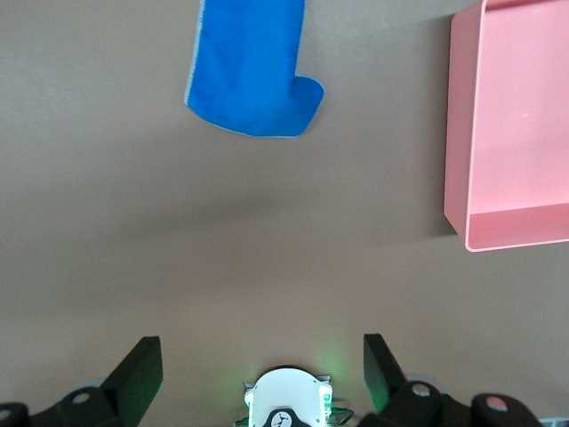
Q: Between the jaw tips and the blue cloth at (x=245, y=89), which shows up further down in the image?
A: The jaw tips.
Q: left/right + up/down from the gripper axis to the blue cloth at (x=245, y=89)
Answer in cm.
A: Left 4.5 cm and up 20.2 cm.
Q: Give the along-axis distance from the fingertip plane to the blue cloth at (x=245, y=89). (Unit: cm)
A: 36.4 cm.
